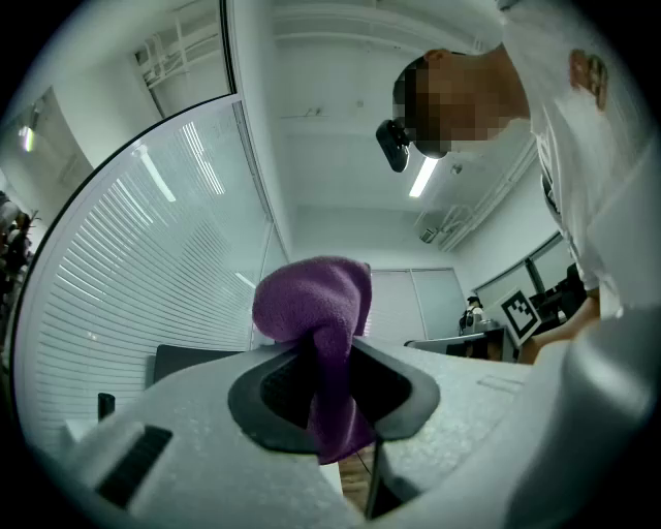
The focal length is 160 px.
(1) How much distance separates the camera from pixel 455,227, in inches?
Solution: ~122.5 in
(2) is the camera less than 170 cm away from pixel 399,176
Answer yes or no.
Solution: No
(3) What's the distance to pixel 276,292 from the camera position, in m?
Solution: ~0.097 m
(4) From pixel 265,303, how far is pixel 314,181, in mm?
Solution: ~3155 mm
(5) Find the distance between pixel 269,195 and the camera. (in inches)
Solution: ~59.8 in
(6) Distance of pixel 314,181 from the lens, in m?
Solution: ~2.804 m
